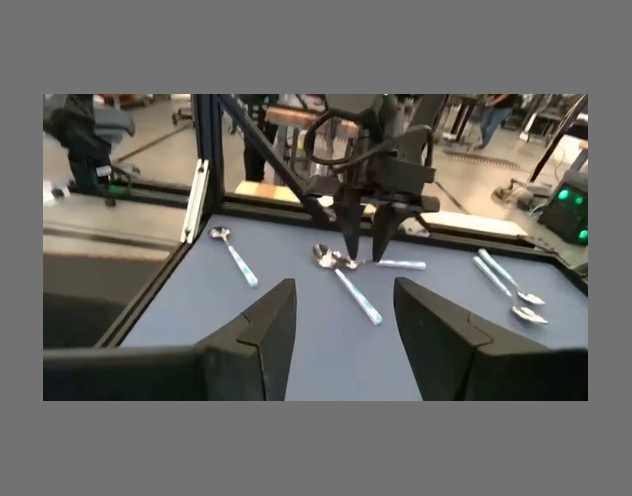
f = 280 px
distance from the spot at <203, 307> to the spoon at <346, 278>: 21.5 cm
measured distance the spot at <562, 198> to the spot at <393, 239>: 324.1 cm
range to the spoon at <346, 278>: 44.6 cm
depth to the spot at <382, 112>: 28.4 cm
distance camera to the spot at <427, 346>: 7.8 cm
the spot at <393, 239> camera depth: 57.0 cm
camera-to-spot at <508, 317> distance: 42.5 cm
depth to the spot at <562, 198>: 277.7 cm
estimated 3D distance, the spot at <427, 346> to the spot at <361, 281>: 37.4 cm
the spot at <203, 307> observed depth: 35.8 cm
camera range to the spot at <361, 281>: 44.8 cm
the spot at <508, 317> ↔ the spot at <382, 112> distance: 36.5 cm
